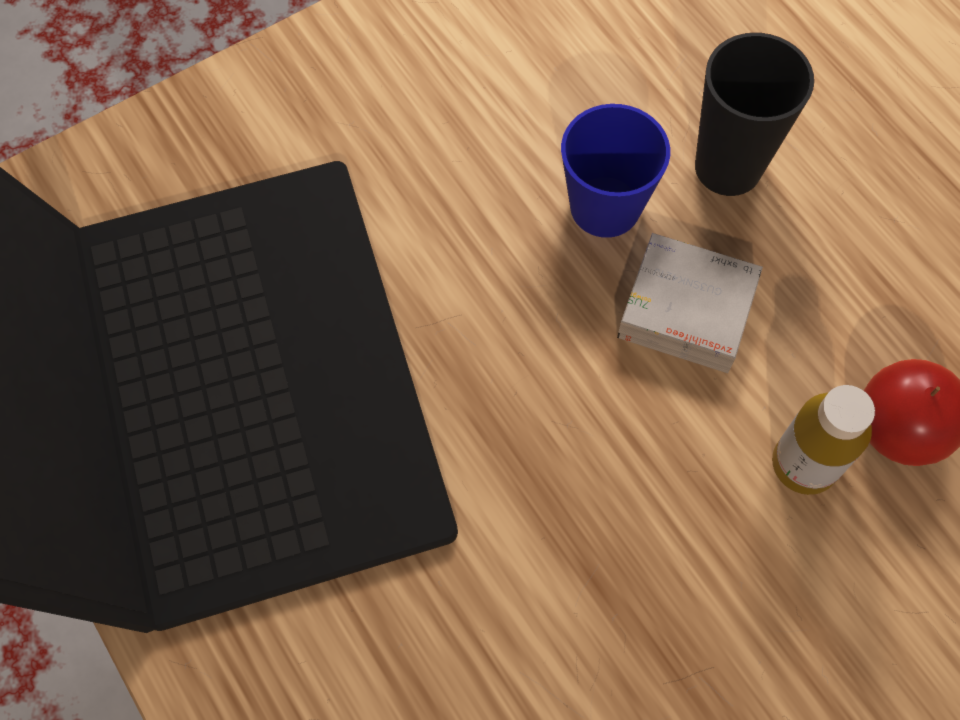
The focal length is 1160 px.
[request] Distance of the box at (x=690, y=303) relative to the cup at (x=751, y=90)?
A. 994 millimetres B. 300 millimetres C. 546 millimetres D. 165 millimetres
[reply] D
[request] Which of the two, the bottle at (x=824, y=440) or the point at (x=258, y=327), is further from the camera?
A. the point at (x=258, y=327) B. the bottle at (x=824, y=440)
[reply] A
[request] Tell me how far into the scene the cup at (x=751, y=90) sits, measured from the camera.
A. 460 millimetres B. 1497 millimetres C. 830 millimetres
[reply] C
